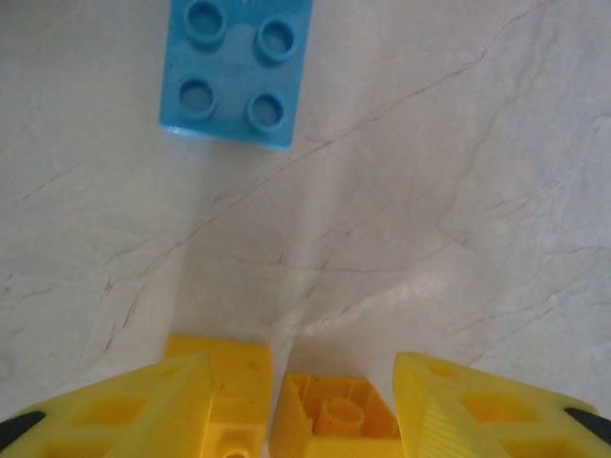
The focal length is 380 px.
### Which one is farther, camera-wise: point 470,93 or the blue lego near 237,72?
Point 470,93

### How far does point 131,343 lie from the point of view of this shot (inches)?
4.4 inches

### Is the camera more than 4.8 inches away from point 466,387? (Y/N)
N

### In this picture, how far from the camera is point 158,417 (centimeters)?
6.1 centimeters

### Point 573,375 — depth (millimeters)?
157 millimeters

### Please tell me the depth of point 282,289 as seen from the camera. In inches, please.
4.7 inches

